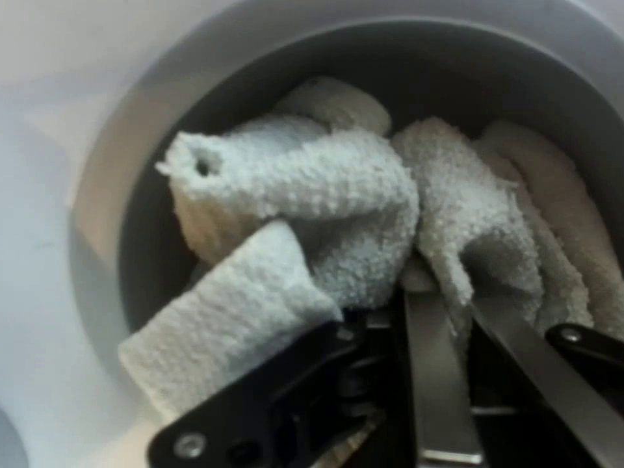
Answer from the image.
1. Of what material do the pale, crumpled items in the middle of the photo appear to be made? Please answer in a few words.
Soft terry-cloth fabric
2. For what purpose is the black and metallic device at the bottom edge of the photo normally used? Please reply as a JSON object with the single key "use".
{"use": "gripping and picking up objects"}
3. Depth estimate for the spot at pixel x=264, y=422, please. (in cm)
I'd say 8.8 centimetres.
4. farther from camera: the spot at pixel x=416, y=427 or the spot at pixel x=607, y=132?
I'd go with the spot at pixel x=607, y=132.
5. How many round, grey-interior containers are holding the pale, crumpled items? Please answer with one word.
One
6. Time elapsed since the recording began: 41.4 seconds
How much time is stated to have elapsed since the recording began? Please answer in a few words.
41.4 seconds
